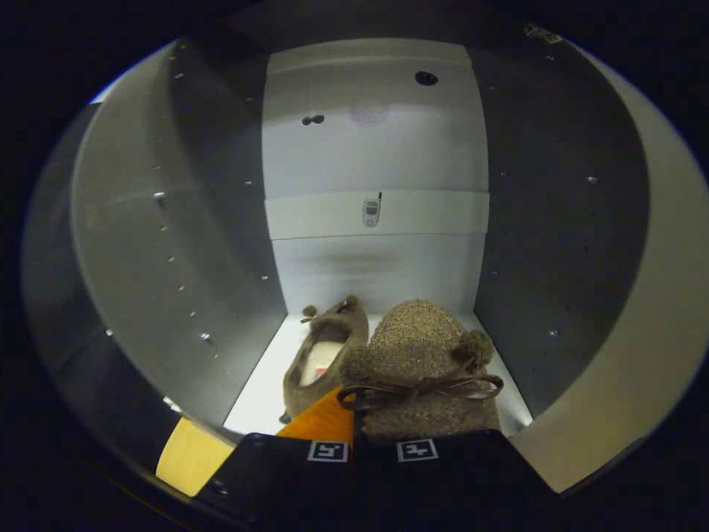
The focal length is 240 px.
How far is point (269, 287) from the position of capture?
384 millimetres

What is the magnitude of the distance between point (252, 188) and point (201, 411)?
343mm

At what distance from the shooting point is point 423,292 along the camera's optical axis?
1.306 feet

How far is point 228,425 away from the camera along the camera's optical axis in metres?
0.19

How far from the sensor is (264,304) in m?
0.36

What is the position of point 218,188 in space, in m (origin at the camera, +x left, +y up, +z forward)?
(0.169, 0.110, 0.251)

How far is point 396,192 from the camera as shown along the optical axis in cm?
34.0

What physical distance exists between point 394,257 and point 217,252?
0.26m

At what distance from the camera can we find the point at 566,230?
147 mm

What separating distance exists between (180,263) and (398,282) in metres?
0.32

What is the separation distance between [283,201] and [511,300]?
0.37 meters

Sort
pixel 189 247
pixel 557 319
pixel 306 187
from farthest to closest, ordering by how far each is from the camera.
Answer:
pixel 306 187 > pixel 189 247 > pixel 557 319

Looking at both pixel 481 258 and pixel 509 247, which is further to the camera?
pixel 481 258

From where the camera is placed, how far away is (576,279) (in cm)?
13.7

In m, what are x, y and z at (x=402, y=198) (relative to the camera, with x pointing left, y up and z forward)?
(-0.069, 0.116, 0.342)

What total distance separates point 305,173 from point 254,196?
3.44 inches

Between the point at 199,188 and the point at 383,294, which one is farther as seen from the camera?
the point at 383,294

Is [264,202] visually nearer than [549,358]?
No

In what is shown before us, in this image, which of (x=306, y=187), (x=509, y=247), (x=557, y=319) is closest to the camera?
(x=557, y=319)

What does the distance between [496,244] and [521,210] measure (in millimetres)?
89

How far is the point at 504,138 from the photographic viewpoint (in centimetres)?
22.4

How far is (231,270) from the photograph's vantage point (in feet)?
0.93

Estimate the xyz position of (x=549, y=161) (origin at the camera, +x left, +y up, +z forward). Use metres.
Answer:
(-0.178, 0.117, 0.151)
